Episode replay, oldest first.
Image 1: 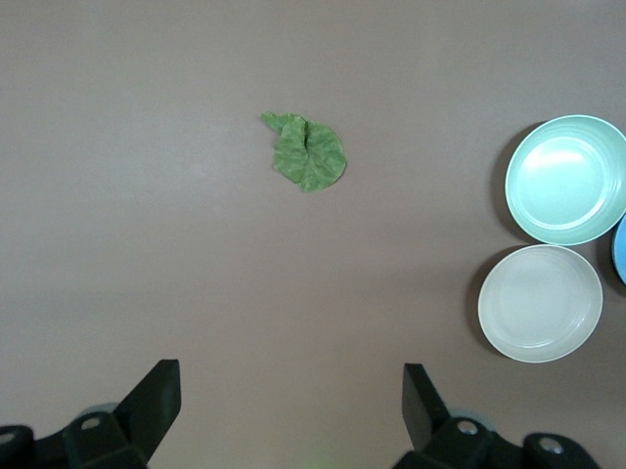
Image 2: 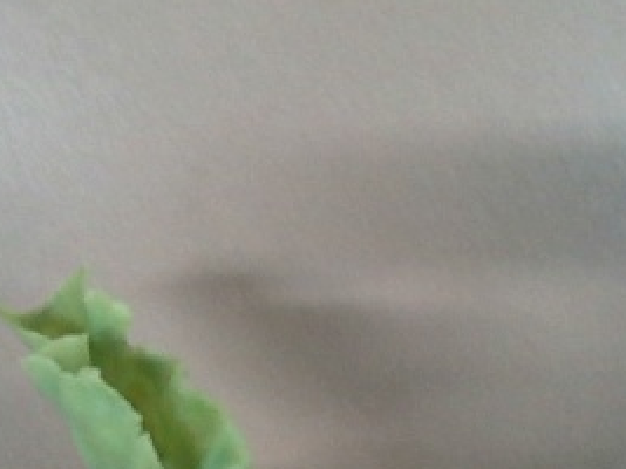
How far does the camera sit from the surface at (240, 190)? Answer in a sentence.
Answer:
In camera coordinates, the surface at (240, 190) has a depth of 22.0 cm.
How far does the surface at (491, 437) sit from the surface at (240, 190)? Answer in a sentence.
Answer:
Between the surface at (240, 190) and the surface at (491, 437), the distance is 8.8 cm.
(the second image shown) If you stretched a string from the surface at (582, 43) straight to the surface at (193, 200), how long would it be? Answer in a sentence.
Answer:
In the real scene, the surface at (582, 43) and the surface at (193, 200) are separated by 9.9 cm, point to point.
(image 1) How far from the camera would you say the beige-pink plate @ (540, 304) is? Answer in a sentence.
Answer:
Looking through the camera, the beige-pink plate @ (540, 304) is about 62.1 cm away.
